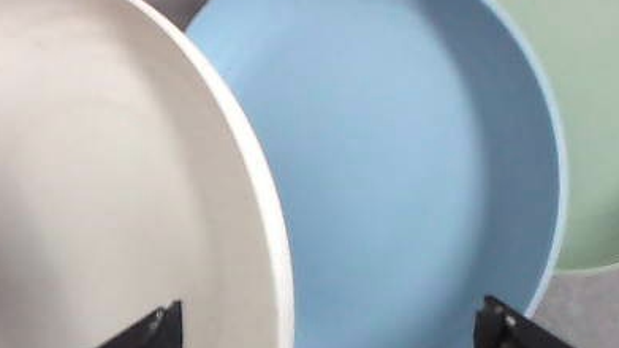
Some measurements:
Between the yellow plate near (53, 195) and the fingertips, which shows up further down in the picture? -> The fingertips.
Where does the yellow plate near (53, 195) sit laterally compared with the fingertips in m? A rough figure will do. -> Left 0.10 meters.
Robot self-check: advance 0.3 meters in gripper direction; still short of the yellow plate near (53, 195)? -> No.
